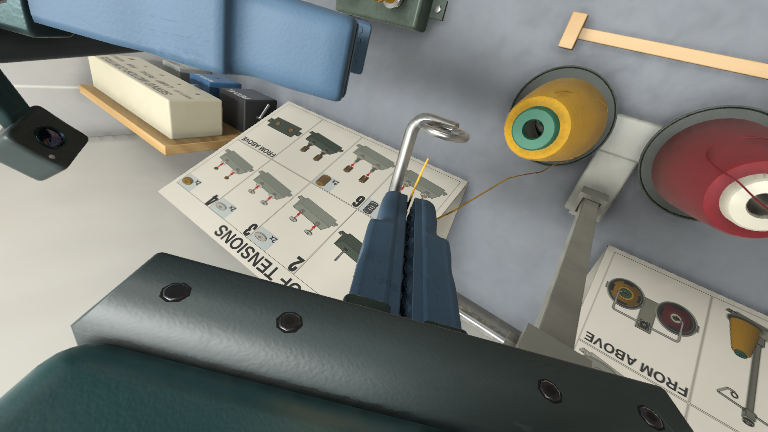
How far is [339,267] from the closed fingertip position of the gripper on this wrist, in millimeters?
288

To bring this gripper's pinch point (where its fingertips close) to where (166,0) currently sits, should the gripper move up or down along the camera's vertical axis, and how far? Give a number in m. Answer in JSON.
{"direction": "up", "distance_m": 0.048}

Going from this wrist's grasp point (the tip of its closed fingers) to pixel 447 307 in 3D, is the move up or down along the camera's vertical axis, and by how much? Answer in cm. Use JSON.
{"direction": "down", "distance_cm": 2.7}

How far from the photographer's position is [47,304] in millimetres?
388

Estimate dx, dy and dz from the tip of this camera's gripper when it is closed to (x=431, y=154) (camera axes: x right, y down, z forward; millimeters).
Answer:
(68, -99, 369)

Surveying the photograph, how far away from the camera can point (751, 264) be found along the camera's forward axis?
342 mm

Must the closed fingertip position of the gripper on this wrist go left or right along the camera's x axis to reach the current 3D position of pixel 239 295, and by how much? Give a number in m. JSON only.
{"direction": "left", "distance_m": 0.037}

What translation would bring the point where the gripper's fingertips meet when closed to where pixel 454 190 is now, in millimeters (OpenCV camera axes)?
(97, -37, 332)

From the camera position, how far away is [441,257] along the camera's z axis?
0.111 meters

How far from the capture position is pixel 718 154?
23.7 centimetres

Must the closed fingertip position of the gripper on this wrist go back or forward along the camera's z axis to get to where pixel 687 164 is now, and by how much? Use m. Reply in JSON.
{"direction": "forward", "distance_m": 0.109}

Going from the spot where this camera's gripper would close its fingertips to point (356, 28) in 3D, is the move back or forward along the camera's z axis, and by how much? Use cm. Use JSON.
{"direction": "back", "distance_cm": 6.9}

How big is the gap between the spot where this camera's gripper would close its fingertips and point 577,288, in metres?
0.120

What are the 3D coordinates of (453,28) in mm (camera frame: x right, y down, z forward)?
(98, -263, 448)

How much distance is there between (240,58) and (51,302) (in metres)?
0.505

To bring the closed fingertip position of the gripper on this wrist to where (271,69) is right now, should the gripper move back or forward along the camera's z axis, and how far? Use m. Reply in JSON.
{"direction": "back", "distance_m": 0.070}

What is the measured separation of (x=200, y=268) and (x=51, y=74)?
0.959m

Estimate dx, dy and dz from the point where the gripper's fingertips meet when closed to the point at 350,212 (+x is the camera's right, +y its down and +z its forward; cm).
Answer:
(-6.0, -0.4, 32.5)

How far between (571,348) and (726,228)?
18.2 centimetres

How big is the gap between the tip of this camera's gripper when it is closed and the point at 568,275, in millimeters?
123
